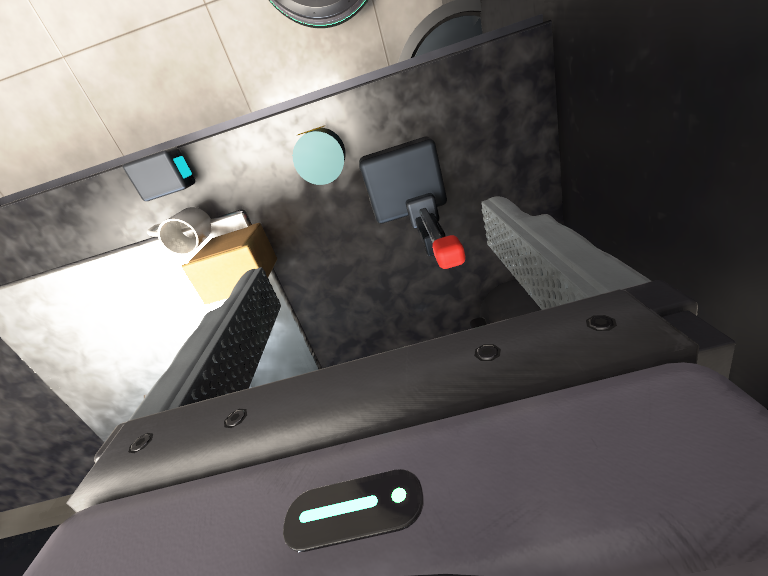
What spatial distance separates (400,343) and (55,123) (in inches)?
67.31

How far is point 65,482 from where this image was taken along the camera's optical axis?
1241 millimetres

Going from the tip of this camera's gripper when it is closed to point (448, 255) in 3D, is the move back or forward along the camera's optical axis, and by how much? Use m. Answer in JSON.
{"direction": "forward", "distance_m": 0.331}

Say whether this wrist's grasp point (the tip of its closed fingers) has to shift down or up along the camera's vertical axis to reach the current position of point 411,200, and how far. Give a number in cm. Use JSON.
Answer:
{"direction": "up", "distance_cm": 16.0}

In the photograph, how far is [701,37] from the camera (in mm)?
415

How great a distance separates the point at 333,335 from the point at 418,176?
1.610 feet

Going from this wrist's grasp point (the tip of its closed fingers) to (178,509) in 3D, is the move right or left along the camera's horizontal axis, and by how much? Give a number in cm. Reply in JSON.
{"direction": "left", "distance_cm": 2.7}

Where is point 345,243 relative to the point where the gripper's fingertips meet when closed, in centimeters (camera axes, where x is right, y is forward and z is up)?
(-8.9, 70.7, 9.2)

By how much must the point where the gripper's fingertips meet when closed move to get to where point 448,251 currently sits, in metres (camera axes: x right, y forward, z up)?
(0.094, 0.329, 0.035)

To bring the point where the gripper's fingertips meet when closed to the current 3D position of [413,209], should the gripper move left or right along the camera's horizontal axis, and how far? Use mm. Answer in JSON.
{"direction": "right", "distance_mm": 64}

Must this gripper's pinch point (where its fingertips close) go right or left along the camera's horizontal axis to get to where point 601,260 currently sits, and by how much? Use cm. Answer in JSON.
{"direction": "right", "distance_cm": 6.4}

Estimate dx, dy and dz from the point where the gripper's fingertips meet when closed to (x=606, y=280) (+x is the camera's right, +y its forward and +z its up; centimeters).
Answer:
(6.0, -9.2, -1.4)

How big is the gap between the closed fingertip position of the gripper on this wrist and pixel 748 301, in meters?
0.523

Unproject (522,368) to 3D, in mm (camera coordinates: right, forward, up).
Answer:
(23, 62, -14)

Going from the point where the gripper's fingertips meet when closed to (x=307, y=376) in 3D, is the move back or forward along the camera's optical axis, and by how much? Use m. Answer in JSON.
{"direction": "back", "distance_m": 0.107}

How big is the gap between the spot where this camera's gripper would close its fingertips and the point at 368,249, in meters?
0.722

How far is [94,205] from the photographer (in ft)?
2.683

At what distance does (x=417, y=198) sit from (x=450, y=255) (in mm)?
264

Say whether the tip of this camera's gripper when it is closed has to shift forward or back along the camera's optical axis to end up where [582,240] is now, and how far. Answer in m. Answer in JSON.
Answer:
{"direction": "back", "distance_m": 0.070}

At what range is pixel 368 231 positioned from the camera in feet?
2.889
